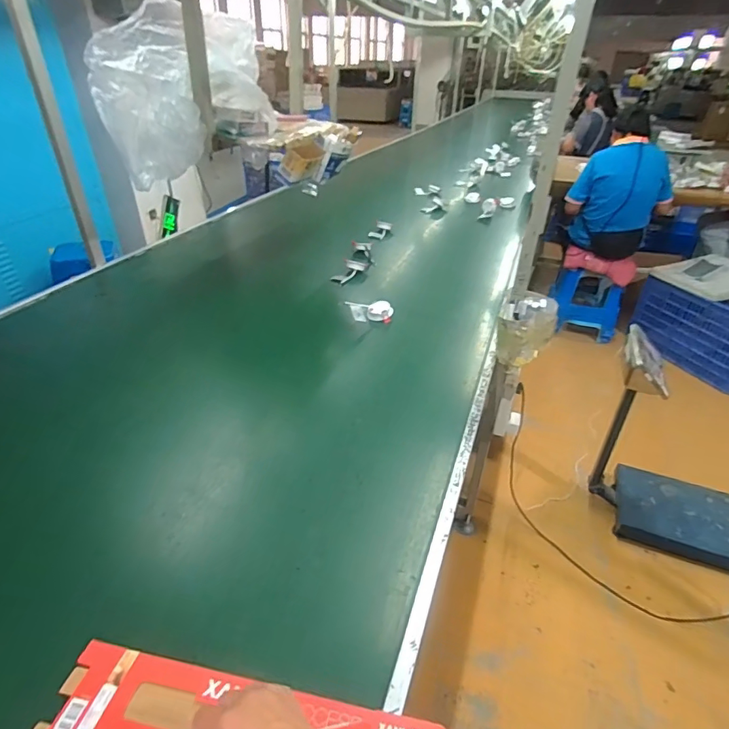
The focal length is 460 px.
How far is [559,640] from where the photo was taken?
1.256 m

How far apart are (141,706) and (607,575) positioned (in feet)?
4.470

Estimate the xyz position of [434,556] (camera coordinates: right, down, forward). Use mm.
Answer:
(103, 285, 677)

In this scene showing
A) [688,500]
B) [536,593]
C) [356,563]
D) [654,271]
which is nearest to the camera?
[356,563]

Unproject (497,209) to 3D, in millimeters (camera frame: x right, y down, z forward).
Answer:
(616, -722, 2118)

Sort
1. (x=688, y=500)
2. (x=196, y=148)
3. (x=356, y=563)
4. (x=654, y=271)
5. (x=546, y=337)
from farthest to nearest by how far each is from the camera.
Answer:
(x=654, y=271)
(x=688, y=500)
(x=196, y=148)
(x=546, y=337)
(x=356, y=563)

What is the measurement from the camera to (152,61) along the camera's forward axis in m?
1.128

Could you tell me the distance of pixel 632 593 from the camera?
4.464 feet

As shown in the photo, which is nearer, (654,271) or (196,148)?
(196,148)

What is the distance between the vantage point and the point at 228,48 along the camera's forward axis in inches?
48.29

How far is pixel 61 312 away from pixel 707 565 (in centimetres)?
211.7

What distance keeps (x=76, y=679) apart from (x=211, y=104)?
1.258 meters

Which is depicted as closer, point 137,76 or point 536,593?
point 137,76

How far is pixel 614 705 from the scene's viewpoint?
1.123 m

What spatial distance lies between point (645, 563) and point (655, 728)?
458 mm

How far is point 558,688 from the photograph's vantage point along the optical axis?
45.82 inches

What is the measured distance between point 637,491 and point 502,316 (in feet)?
3.224

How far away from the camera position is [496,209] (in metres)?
2.104

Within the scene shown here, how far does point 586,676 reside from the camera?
1.179 m

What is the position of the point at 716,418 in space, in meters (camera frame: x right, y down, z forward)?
(1.504, 0.230, 1.945)

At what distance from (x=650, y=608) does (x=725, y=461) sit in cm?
95.9

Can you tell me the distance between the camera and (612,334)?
8.460 feet
